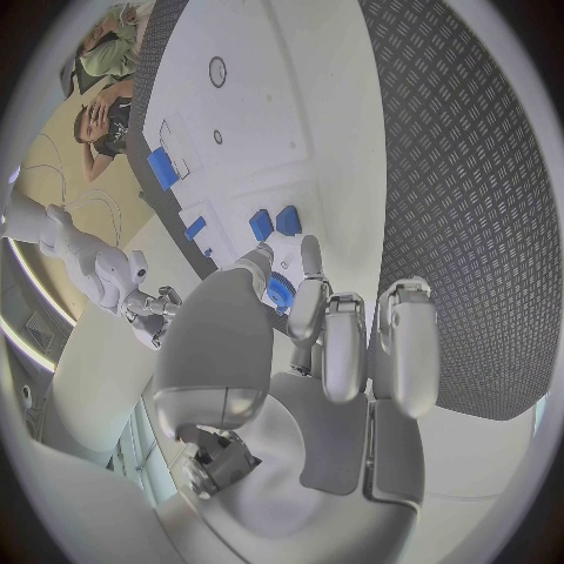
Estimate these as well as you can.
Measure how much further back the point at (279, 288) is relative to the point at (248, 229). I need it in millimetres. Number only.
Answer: 47
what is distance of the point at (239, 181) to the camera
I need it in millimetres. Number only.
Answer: 146
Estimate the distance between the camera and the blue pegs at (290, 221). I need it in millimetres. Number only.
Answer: 127
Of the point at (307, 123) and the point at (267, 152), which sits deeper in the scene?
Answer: point at (267, 152)
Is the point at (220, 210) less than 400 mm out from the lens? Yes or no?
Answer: Yes.
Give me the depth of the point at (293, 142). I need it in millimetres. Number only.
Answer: 92
